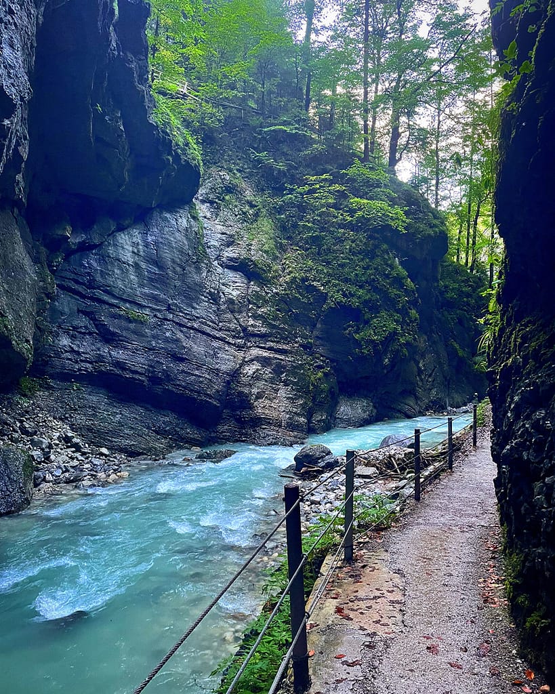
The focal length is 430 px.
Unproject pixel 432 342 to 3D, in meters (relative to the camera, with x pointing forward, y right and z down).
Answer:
(23.16, 8.44, -0.24)

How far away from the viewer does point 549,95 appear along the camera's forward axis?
3377mm

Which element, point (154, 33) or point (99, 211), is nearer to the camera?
point (99, 211)

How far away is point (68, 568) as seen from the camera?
6.31 metres

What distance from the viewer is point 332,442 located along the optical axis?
47.1ft

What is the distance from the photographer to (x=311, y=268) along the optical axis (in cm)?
2027

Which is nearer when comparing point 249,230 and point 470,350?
point 249,230

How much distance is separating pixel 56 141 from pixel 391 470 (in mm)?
12542

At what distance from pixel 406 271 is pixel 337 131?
386 inches

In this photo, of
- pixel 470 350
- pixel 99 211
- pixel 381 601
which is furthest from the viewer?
pixel 470 350

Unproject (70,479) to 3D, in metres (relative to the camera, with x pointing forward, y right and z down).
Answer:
(10.23, -4.97, 3.19)

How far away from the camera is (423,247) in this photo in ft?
77.2

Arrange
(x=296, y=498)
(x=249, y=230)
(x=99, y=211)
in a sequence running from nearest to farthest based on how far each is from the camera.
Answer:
(x=296, y=498)
(x=99, y=211)
(x=249, y=230)

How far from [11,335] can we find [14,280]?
1604mm

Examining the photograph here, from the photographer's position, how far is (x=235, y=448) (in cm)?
1399

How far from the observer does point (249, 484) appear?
10258mm

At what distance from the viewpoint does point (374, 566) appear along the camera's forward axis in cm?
469

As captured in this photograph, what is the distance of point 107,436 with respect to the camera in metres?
12.3

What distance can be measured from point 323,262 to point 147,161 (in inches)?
366

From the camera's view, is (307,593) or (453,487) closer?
(307,593)

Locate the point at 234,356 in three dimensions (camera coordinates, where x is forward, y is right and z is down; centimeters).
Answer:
(1566, -160, 34)

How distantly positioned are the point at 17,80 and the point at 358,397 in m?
15.3

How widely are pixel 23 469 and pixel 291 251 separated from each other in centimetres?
1510
